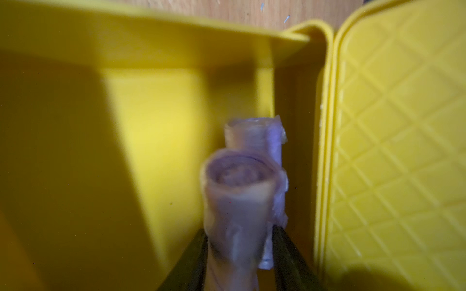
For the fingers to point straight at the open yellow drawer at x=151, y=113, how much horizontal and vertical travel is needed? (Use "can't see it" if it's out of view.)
Left by 1.9 in, up by 2.4 in.
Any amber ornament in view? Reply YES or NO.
NO.
